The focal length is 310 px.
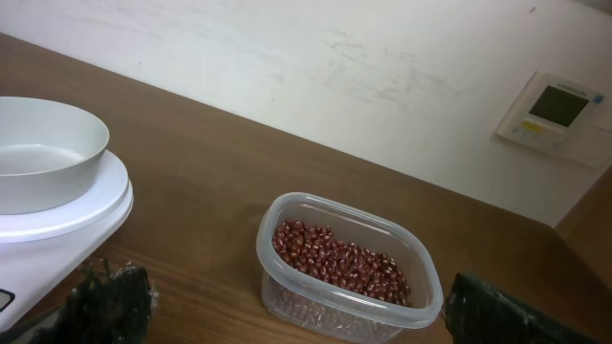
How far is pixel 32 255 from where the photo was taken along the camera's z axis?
0.737 feet

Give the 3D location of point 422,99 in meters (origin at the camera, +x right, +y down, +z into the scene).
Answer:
(0.219, -0.132, 0.572)

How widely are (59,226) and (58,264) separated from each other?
28 millimetres

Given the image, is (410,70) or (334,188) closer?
(334,188)

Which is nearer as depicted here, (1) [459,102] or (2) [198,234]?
(2) [198,234]

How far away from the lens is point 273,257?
0.231m

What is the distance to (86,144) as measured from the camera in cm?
28.7

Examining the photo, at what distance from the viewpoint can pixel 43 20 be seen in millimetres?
570

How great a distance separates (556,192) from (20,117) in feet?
2.801

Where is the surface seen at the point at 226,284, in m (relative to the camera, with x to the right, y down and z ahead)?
(-0.071, 0.104, 0.286)

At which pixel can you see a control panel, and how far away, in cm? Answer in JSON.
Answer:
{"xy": [554, 114], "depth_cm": 54.8}

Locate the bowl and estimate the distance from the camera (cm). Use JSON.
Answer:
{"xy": [39, 152], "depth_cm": 28.9}

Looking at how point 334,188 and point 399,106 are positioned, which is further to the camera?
point 399,106

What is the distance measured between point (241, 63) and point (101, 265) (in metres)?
0.423

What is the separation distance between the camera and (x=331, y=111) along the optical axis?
1.966ft

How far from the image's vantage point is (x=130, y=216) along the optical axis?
31.5cm

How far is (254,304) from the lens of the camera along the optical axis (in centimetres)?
27.7

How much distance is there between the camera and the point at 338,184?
512mm

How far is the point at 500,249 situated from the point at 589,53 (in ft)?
1.166

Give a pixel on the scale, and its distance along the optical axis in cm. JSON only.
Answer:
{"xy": [71, 215], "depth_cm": 24.6}

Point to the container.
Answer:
[345,286]
